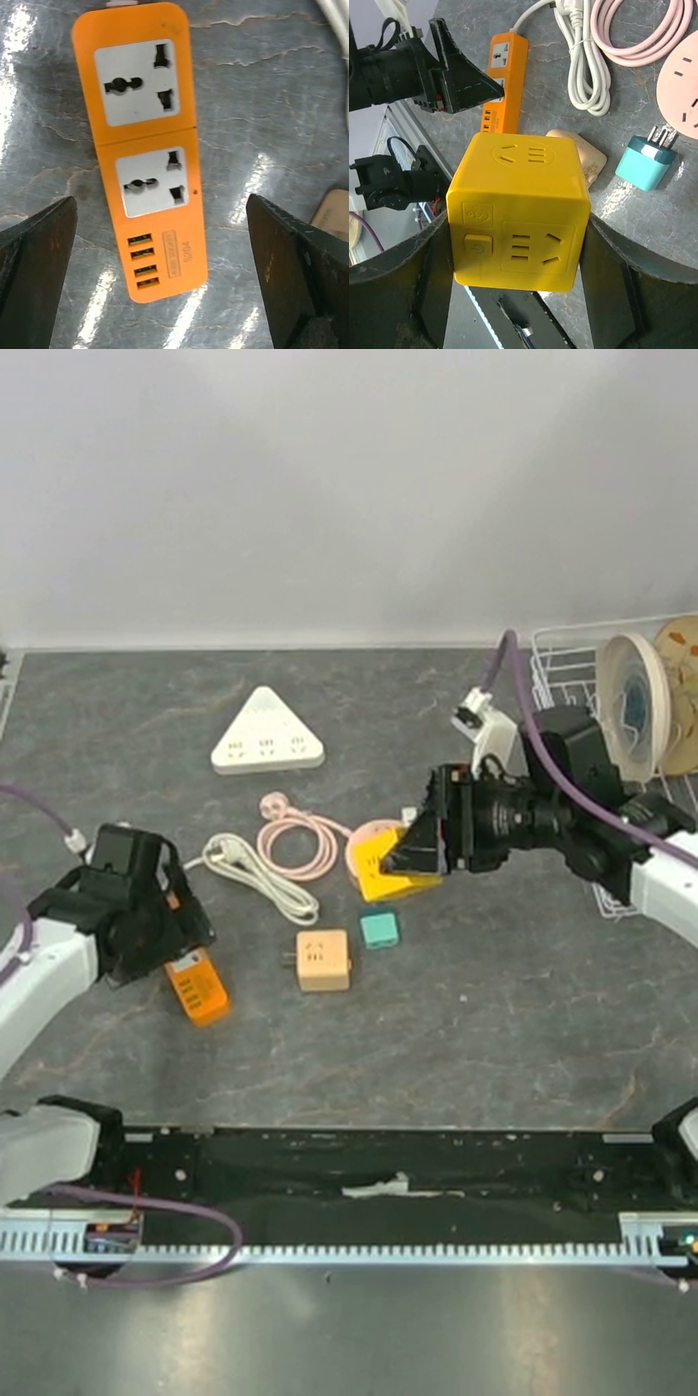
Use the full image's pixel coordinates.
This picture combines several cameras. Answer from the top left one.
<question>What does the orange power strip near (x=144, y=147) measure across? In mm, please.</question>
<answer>49 millimeters</answer>
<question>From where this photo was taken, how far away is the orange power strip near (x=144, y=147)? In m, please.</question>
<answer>0.156 meters</answer>
